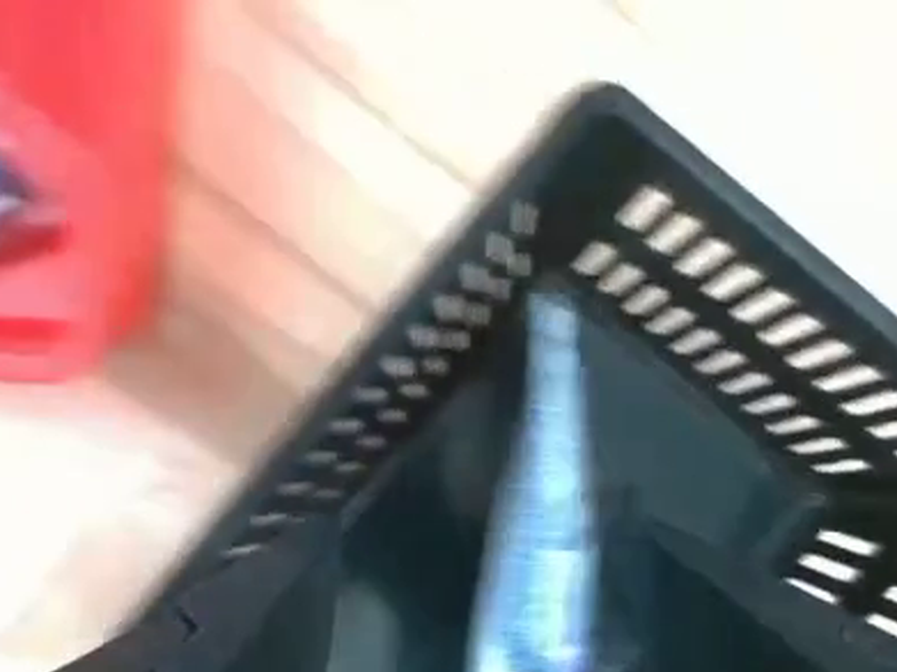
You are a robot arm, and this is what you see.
[request] Is the gripper lined up with the toothpaste tube to within 12mm?
[reply] no
[request] If the gripper moves 53mm in the direction it points, is it still short of the toothpaste tube, or not?
[reply] no
